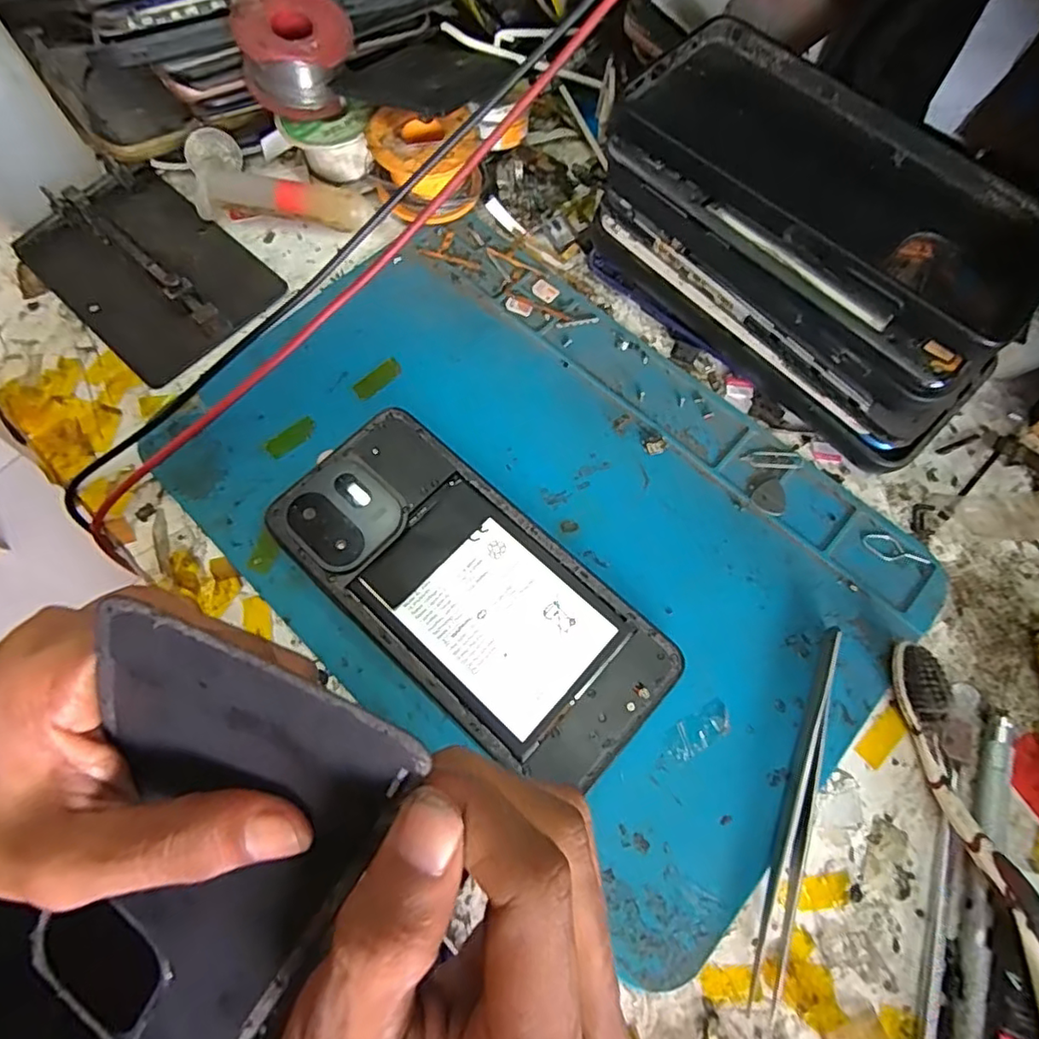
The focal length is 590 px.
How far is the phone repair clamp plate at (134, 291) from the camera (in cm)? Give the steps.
Edge pixels: (48, 195), (213, 350)
Real span across the line of sight ≈ 11.0 cm
Span in pixels = √((213 - 48)² + (350 - 195)²) = 226 px
Distance from the camera = focal length · real span / span in pixels = 590 · 11.0 / 226 = 28.7 cm
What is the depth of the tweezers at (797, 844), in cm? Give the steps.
Edge pixels: (838, 632), (771, 1010)
Real span across the line of sight ≈ 13.4 cm
Span in pixels = √((838 - 771)² + (1010 - 632)²) = 384 px
Distance from the camera = focal length · real span / span in pixels = 590 · 13.4 / 384 = 20.6 cm
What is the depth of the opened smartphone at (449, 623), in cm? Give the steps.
Edge pixels: (315, 466), (630, 739)
Real span across the line of sight ≈ 16.3 cm
Span in pixels = √((630 - 315)² + (739 - 466)²) = 417 px
Distance from the camera = focal length · real span / span in pixels = 590 · 16.3 / 417 = 23.1 cm
